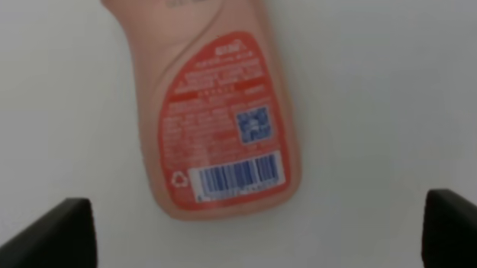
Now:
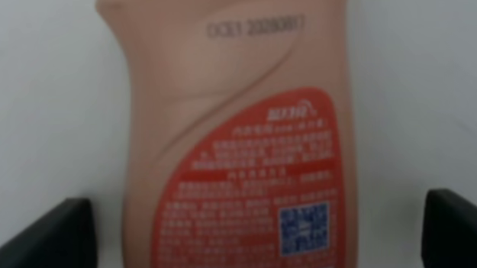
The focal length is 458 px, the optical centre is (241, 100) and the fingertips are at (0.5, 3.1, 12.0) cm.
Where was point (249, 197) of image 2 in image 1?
[214, 107]
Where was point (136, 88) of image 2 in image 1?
[133, 47]
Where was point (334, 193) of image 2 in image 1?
[269, 99]
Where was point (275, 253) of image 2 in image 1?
[238, 143]
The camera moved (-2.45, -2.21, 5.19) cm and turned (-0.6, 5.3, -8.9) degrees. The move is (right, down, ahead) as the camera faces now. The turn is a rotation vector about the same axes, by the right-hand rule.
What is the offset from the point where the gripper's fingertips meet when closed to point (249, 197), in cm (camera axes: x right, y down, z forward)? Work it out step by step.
In image 1: (214, 107)
Lens distortion: small
With the camera's turn undone = (214, 107) rotated by (0.6, -5.3, 8.9) degrees = (171, 95)
Disparity in y = 95 - 197 = -102 px
Pixels from centre = 95 - 100 = -5 px
Depth = (focal length × move down - pixels from centre × move ahead) / disparity = (458 × (-2.21) - (-5) × 5.19) / (-102) = (-1012.18 - (-25.95)) / (-102) = -986.23 / (-102) = 9.7 cm
Right of the camera = (x - centre x) × depth / focal length = (249 - 241) × 9.7 / 458 = 0.2 cm
Down from the camera = (y - centre y) × depth / focal length = (197 - 100) × 9.7 / 458 = 2.1 cm
Offset = (right, down, depth) - fingertips = (0.2, 2.1, 9.7) - (0.5, 3.1, 12.0) = (-0.3, -1.0, -2.3) cm
Would closing now pinch that exact spot? no
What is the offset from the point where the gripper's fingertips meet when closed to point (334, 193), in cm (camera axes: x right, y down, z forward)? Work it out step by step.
In image 1: (269, 99)
Lens distortion: small
With the camera's turn undone = (269, 99) rotated by (0.6, -5.3, 8.9) degrees = (227, 95)
Disparity in x = 227 - 334 = -107 px
Pixels from centre = 227 - 241 = -14 px
Depth = (focal length × move right - pixels from centre × move ahead) / disparity = (458 × (-2.45) - (-14) × 5.19) / (-107) = (-1122.1 - (-72.66)) / (-107) = -1049.44 / (-107) = 9.8 cm
Right of the camera = (x - centre x) × depth / focal length = (334 - 241) × 9.8 / 458 = 2.0 cm
Down from the camera = (y - centre y) × depth / focal length = (193 - 100) × 9.8 / 458 = 2.0 cm
Offset = (right, down, depth) - fingertips = (2.0, 2.0, 9.8) - (0.5, 3.1, 12.0) = (1.5, -1.1, -2.2) cm
Would closing now pinch that exact spot? no
